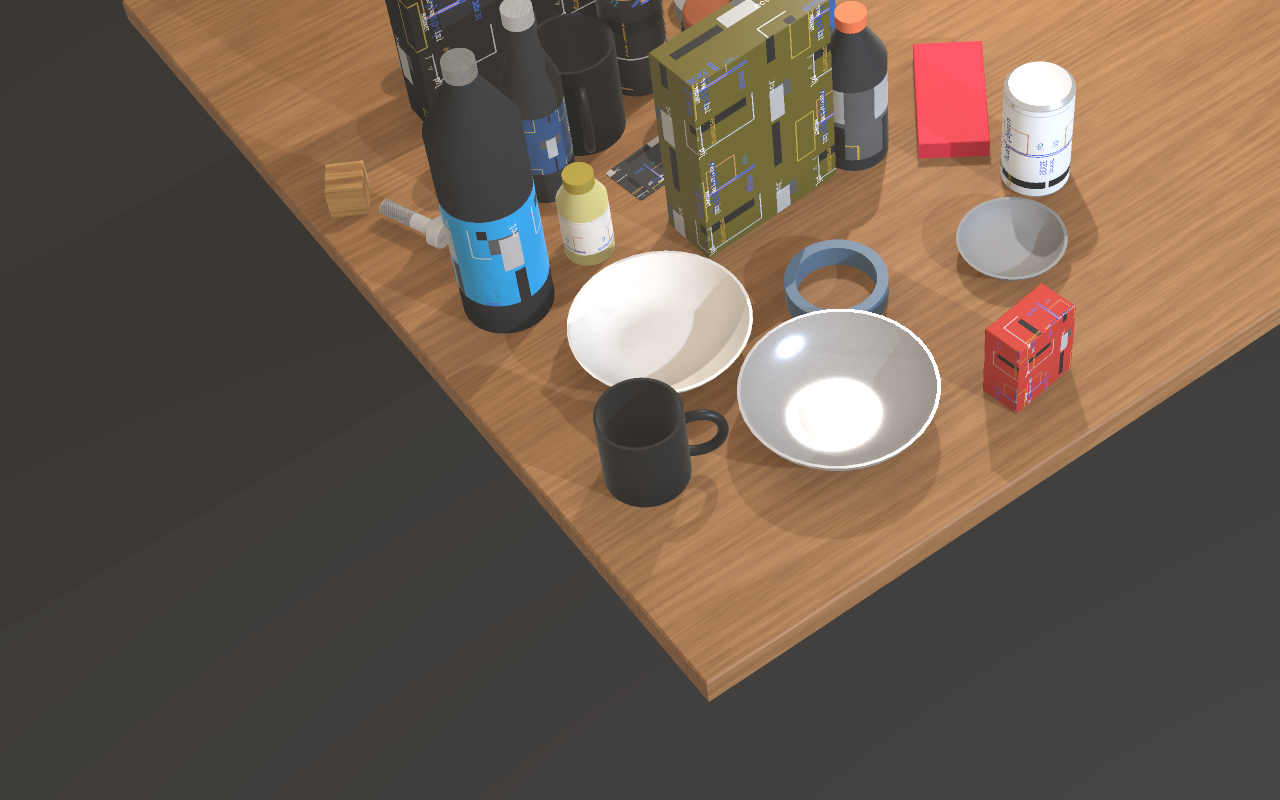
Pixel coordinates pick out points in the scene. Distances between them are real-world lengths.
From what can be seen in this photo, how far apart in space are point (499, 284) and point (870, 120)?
39.6 centimetres

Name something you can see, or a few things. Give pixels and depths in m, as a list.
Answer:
- bowl (838, 389): 2.066 m
- bottle (858, 90): 2.150 m

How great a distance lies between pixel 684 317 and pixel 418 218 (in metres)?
0.288

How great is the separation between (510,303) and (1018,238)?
48.3 centimetres

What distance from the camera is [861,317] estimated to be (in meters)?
2.073

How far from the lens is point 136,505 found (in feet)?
9.424

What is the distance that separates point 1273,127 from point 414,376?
119.4cm

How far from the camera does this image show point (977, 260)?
7.024ft

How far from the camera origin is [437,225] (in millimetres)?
2202

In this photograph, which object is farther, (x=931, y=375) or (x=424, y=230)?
(x=424, y=230)

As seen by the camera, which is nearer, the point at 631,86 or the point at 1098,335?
the point at 1098,335

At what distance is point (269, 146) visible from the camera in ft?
7.655

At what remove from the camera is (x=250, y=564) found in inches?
110.23

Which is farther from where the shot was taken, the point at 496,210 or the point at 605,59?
the point at 605,59

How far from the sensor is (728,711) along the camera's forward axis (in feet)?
8.562

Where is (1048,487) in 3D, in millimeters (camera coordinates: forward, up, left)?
(2758, -106, -493)

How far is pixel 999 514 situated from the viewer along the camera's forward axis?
2.740m

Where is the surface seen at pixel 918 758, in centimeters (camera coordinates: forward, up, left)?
(255.0, -40.0, -31.1)
